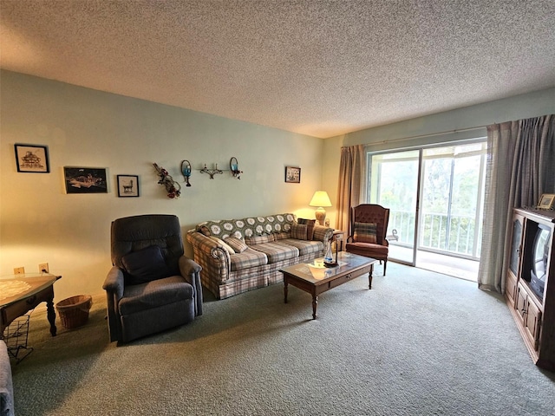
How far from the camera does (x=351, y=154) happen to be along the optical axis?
4629mm

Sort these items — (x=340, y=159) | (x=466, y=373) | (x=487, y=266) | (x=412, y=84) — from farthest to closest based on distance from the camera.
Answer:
(x=340, y=159) → (x=487, y=266) → (x=412, y=84) → (x=466, y=373)

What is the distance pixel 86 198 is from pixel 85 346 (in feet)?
5.43

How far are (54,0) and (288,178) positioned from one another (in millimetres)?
3698

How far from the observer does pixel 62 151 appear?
8.48 feet

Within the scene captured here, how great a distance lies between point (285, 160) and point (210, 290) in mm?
2788

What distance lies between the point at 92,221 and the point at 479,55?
14.3 feet

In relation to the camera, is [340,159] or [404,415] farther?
[340,159]

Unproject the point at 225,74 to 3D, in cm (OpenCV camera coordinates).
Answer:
(-54, -138, 237)

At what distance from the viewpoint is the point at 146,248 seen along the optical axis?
96.8 inches

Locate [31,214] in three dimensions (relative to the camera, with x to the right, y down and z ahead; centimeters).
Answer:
(-266, 7, 247)

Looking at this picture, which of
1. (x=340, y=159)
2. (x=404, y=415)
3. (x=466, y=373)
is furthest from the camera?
(x=340, y=159)

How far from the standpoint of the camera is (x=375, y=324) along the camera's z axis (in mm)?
2277

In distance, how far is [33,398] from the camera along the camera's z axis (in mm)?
1459

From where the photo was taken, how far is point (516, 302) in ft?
7.91

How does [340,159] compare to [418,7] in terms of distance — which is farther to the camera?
[340,159]

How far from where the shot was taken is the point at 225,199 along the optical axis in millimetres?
3875

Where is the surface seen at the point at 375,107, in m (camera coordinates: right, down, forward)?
(1.41, -1.45, 3.32)

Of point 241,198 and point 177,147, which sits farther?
point 241,198

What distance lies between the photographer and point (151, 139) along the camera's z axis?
311 cm

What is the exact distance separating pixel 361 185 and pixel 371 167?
0.45 metres

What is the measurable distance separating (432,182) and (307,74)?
14.2ft

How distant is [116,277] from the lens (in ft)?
6.66
